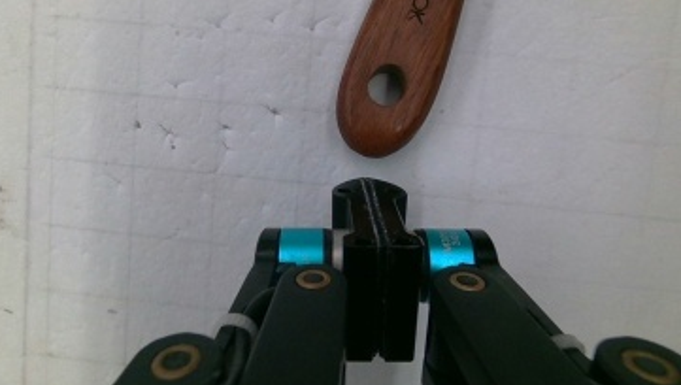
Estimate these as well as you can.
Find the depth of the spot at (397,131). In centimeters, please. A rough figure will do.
The spot at (397,131) sits about 10 centimeters away.
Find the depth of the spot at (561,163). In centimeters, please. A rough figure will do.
The spot at (561,163) sits about 11 centimeters away.
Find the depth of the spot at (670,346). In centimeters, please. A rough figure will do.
The spot at (670,346) sits about 12 centimeters away.
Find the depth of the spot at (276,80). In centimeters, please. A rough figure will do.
The spot at (276,80) sits about 11 centimeters away.
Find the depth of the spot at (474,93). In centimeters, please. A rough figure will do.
The spot at (474,93) sits about 11 centimeters away.
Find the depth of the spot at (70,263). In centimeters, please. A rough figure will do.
The spot at (70,263) sits about 12 centimeters away.
